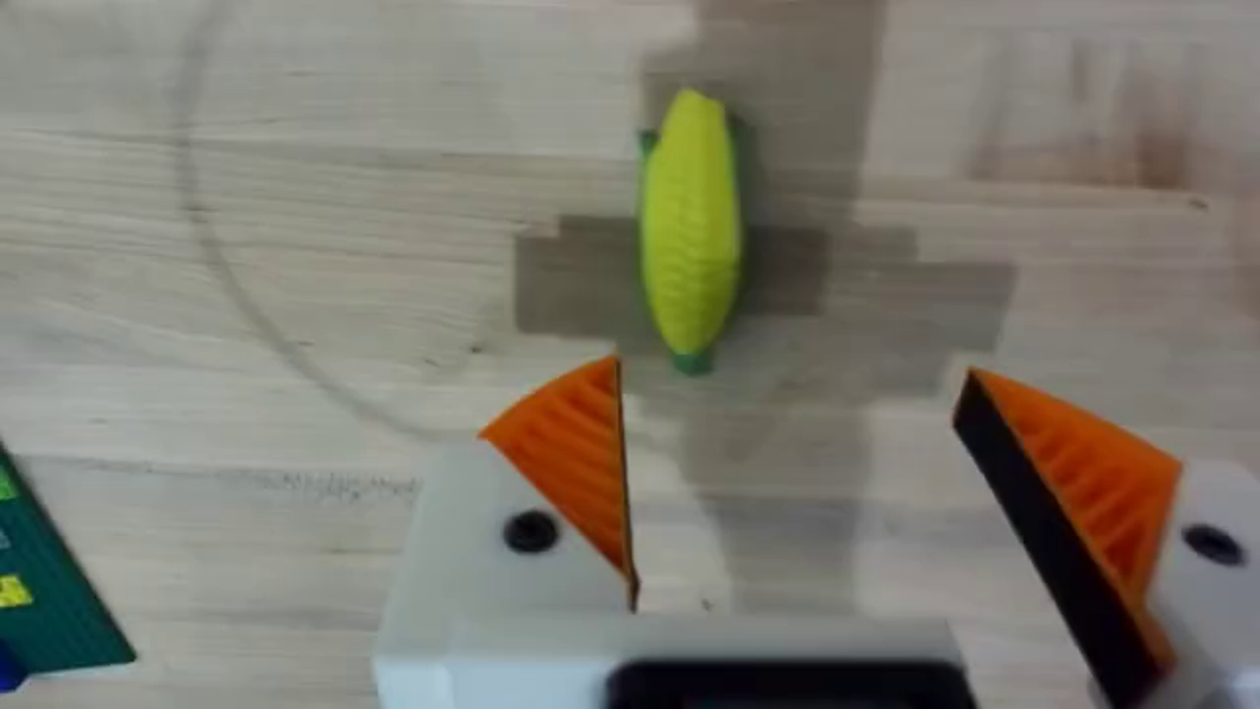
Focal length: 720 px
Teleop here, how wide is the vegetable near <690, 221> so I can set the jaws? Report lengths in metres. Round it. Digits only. 0.03
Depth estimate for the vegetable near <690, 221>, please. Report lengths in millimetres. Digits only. 229
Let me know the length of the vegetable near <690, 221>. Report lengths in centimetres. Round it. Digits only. 9
